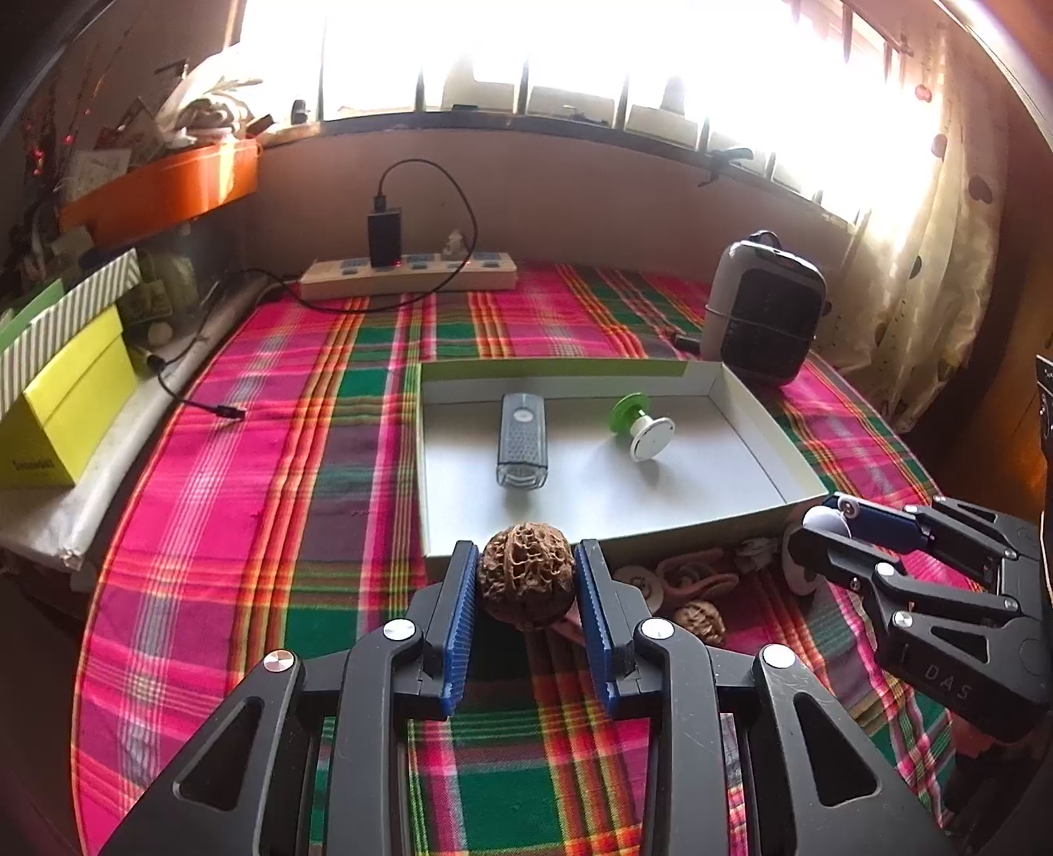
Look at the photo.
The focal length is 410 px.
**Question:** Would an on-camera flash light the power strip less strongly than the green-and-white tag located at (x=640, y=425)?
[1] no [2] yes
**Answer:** [2]

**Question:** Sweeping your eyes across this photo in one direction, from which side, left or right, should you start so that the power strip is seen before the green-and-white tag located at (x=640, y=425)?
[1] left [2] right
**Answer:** [1]

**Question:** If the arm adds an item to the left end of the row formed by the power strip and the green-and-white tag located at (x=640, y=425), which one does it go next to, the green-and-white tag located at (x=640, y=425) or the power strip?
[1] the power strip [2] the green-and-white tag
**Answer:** [1]

